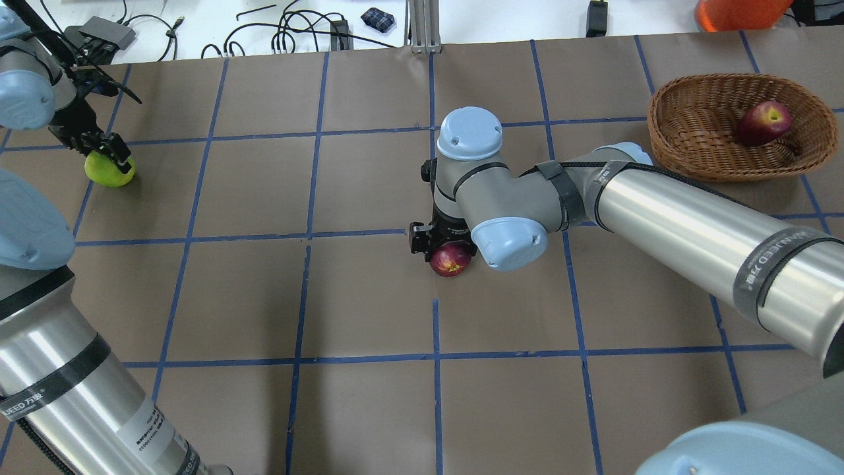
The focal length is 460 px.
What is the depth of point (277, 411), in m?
0.763
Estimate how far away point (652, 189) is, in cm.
43.8
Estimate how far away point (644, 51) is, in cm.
103.7
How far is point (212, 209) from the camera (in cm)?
93.7
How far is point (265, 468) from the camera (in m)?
0.727
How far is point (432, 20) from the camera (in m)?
0.985
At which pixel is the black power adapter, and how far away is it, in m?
(597, 12), 1.171 m
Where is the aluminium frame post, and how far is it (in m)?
(422, 26), 0.999 m
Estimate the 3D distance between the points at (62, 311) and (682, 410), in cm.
83.1
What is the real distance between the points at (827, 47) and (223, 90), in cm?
135.3
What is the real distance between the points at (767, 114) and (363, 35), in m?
0.922
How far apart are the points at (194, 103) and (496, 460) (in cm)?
96.5
